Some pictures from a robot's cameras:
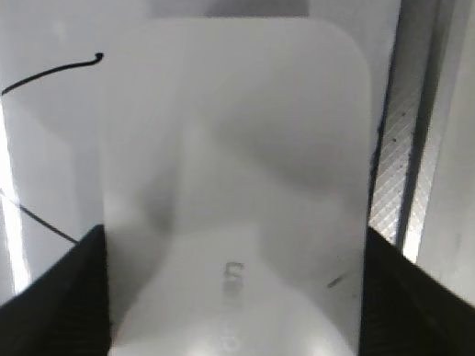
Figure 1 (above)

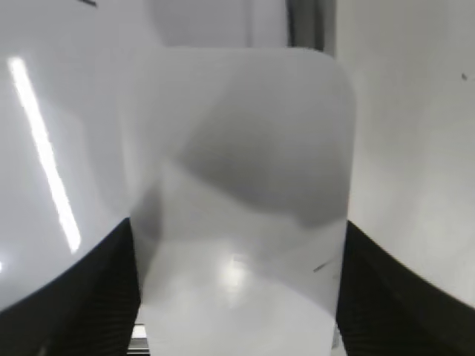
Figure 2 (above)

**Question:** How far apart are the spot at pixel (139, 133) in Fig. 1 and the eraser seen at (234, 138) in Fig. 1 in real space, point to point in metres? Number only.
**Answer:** 0.021

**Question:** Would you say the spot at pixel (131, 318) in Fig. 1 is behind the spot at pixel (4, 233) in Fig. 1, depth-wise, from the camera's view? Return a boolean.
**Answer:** false

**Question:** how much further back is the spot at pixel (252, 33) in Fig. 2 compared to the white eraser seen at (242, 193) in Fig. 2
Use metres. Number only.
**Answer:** 0.049

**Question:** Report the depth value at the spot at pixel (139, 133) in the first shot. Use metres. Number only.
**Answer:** 0.100

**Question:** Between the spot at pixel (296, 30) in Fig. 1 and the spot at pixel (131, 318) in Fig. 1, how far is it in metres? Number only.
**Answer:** 0.076

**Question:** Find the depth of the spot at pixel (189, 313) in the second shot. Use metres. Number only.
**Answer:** 0.114

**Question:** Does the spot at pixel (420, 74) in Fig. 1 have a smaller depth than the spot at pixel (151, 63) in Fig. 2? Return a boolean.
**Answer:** false

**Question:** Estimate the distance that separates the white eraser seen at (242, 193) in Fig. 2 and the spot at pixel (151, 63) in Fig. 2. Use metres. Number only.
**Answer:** 0.043

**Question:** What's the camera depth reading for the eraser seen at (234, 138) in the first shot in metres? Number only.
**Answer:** 0.099

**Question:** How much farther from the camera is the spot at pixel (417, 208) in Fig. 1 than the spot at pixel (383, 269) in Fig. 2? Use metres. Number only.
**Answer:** 0.066

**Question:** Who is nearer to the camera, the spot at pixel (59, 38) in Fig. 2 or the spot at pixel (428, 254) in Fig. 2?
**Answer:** spot at pixel (59, 38) in Fig. 2

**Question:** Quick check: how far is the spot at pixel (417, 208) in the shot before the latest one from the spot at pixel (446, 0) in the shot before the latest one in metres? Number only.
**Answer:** 0.065

